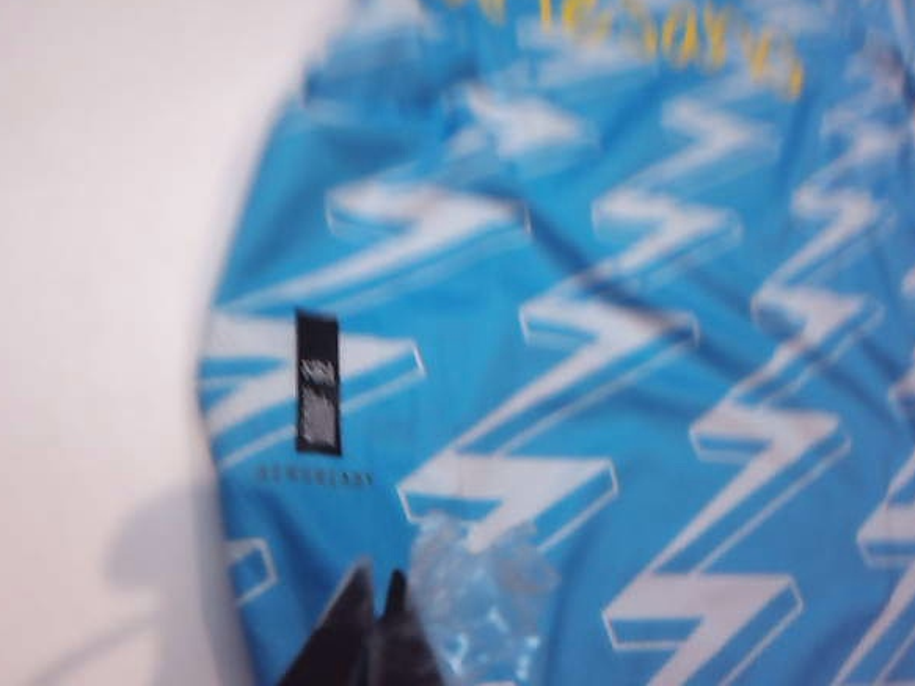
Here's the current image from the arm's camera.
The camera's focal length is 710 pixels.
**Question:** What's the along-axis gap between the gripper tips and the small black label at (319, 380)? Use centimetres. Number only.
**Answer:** 13.7

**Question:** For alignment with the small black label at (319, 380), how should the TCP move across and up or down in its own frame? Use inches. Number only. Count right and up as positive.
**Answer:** -1.4, -2.4

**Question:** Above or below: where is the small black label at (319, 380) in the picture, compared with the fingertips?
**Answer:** above

